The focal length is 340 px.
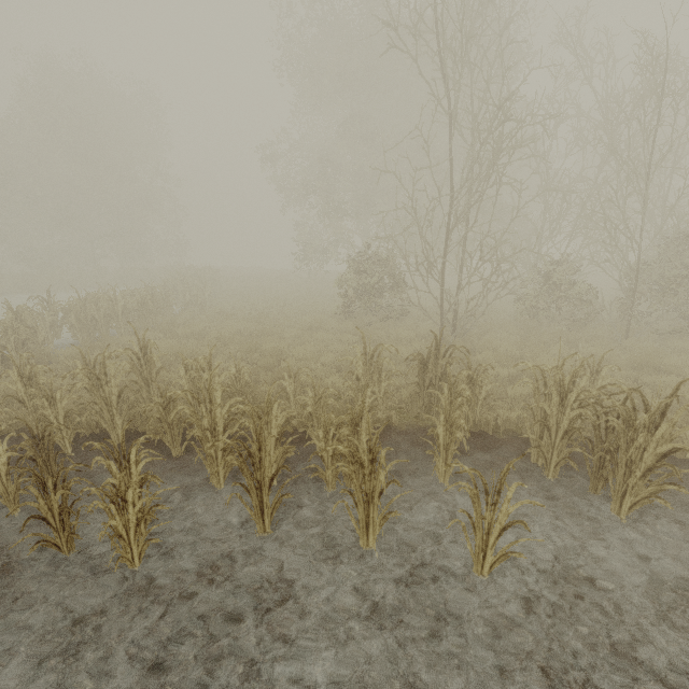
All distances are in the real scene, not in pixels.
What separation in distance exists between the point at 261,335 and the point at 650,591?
1078 cm

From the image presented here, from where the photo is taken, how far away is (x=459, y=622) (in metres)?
3.44

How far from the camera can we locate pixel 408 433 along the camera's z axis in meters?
6.61

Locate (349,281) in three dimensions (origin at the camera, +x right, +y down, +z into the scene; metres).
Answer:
(0.19, -2.51, 13.73)

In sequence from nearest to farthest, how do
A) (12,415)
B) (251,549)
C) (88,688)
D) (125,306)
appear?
(88,688)
(251,549)
(12,415)
(125,306)

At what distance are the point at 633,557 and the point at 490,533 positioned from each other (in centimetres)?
201

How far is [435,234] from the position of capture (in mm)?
22562

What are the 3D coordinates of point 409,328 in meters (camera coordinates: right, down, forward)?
(2.34, -0.56, 12.39)

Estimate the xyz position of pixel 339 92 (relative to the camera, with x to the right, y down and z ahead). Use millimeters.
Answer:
(-286, -14885, 20312)

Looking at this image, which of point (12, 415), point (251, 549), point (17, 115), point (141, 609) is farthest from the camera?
point (17, 115)

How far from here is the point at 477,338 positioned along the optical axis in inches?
474

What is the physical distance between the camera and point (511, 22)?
10977 millimetres

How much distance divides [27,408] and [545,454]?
8947mm

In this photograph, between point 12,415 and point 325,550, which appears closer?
point 325,550

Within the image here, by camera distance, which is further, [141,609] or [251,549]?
[251,549]

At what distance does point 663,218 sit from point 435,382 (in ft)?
54.1

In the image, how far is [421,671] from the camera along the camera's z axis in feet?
10.1

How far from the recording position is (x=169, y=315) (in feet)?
46.8

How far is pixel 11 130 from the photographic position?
2484 cm

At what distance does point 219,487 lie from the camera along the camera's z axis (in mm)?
5227

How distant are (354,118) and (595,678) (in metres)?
24.1

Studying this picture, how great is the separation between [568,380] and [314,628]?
14.2ft
